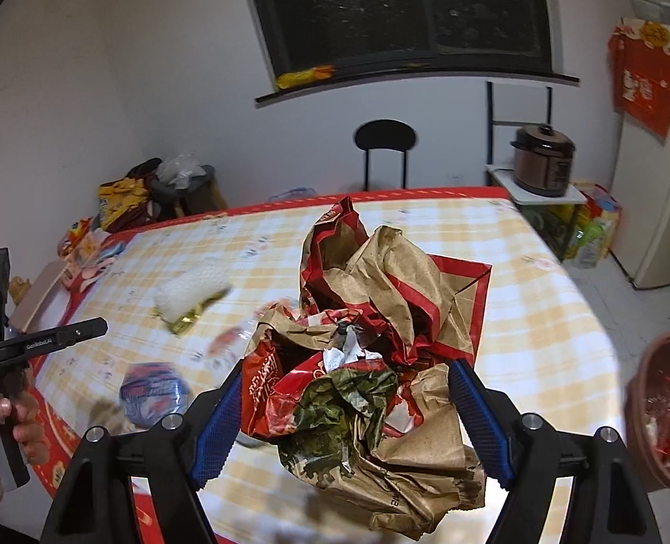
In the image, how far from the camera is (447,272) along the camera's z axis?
14.5cm

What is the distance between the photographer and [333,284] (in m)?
0.13

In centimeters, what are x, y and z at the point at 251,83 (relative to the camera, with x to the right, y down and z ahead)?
(-39.0, -86.5, 113.1)

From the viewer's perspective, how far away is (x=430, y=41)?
1.02 m

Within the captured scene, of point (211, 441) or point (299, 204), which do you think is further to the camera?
point (299, 204)

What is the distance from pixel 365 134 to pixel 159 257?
0.80 m

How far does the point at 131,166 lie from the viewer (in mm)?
1277

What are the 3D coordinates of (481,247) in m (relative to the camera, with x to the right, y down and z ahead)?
(0.227, -0.039, 0.423)

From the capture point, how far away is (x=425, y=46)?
1045 millimetres

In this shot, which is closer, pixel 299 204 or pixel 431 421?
pixel 431 421

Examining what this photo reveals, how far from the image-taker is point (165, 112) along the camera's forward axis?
3.972ft

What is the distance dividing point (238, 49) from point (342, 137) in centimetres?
67.1

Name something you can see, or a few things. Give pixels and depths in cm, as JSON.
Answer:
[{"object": "paper wad", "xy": [376, 372], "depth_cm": 10.5}]

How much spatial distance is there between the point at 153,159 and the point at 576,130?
7.294 ft

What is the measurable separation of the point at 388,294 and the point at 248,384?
0.07 m

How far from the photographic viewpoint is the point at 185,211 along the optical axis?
1.34m

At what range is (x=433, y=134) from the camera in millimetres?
1239

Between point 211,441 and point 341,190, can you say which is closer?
point 211,441
